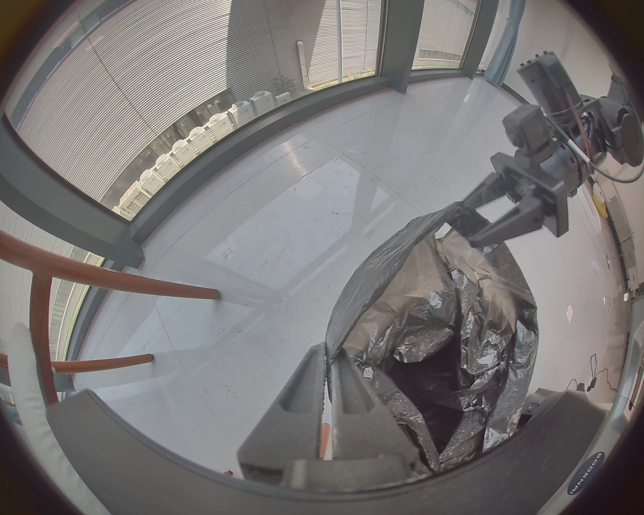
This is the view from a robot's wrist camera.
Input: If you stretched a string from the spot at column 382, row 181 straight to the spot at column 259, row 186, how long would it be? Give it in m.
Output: 0.339 m
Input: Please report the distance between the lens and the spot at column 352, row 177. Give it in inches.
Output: 17.5 in
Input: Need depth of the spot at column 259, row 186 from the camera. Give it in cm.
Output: 44.3 cm
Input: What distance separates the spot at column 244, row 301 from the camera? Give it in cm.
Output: 36.3 cm
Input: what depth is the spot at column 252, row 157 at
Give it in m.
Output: 0.476 m
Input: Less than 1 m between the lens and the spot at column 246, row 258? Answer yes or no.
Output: yes
